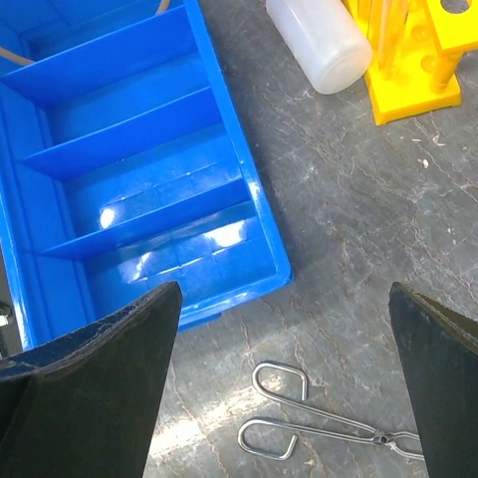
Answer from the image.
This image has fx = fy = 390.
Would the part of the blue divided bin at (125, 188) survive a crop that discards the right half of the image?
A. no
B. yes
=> B.
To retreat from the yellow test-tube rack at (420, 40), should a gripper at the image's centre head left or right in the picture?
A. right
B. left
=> B.
